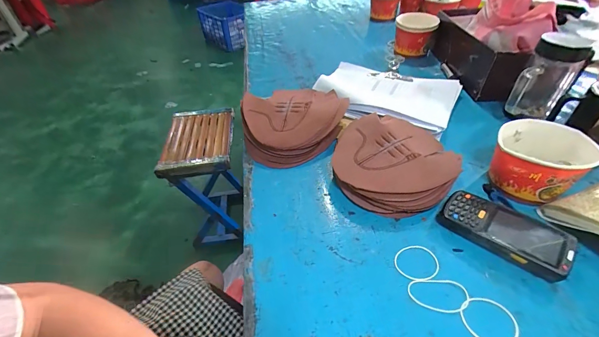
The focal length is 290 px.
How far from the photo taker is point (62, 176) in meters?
1.637

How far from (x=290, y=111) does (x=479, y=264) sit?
0.400 metres

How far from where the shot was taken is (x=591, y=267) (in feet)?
1.194

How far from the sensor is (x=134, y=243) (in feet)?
4.313

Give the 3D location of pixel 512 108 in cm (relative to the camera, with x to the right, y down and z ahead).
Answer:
(42.1, -11.9, 58.0)

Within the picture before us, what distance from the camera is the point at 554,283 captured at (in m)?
0.354

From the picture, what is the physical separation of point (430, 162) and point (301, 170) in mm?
213

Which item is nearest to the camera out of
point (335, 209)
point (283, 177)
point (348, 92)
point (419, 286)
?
point (419, 286)

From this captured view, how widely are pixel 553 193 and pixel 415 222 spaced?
20.0 cm

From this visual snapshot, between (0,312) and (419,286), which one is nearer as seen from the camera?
(0,312)

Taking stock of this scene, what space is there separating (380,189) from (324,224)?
0.098m

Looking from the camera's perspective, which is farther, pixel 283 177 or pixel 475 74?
pixel 475 74

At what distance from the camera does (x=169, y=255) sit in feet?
4.219

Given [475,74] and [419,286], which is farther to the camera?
[475,74]

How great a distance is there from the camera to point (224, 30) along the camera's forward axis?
2.409m

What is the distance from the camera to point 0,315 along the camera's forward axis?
0.256 meters

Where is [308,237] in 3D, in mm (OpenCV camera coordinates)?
(13, 99, 425)

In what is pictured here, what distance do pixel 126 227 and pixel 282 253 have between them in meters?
1.226

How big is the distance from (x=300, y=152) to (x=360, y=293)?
0.269 m

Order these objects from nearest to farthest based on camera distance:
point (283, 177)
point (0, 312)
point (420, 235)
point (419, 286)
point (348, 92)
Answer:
point (0, 312), point (419, 286), point (420, 235), point (283, 177), point (348, 92)

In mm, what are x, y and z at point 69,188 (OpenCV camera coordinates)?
(-1244, 109, 1583)

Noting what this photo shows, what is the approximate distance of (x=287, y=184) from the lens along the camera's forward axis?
0.504 metres

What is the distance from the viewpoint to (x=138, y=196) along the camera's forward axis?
1.463 m
